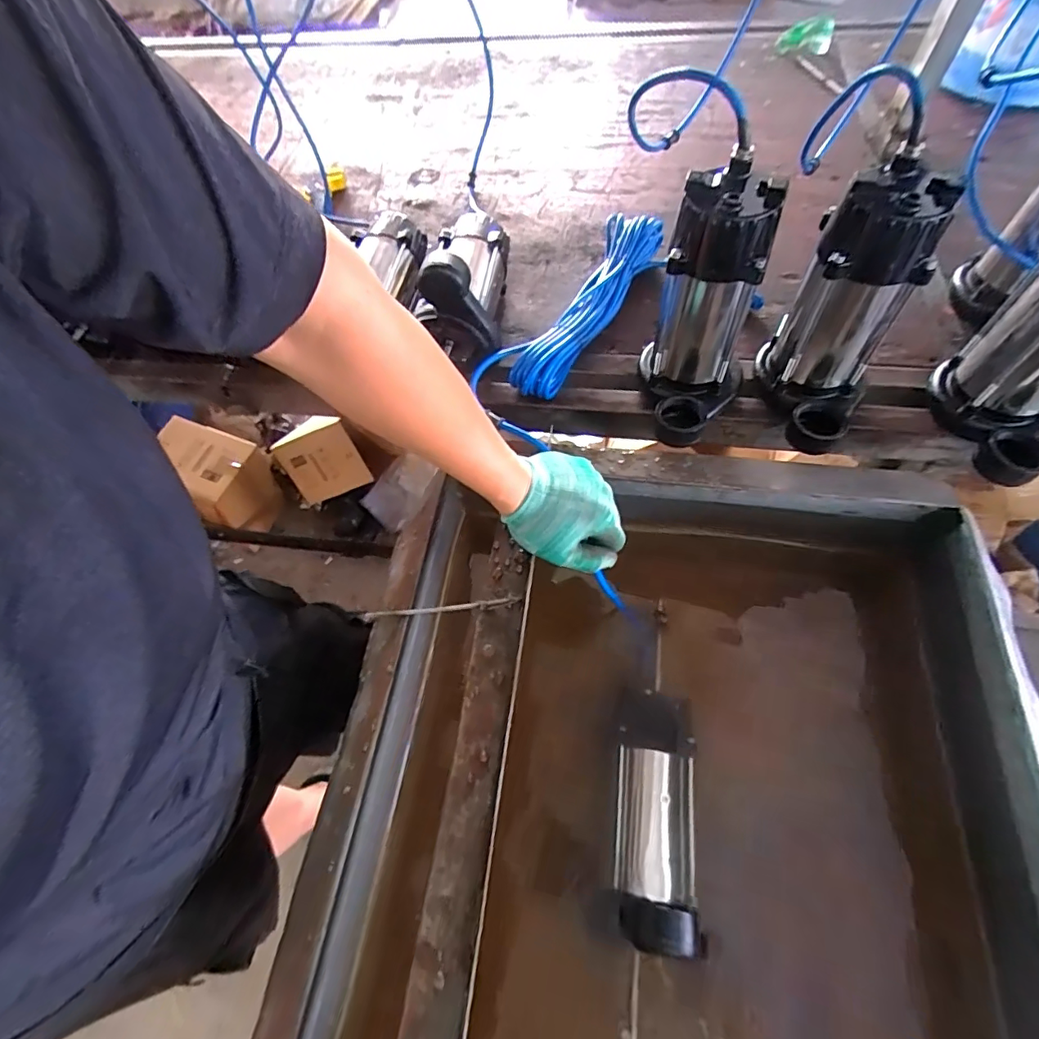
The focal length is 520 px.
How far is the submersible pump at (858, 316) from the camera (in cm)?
52.6
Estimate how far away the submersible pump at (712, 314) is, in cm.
54.0
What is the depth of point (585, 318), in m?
0.688
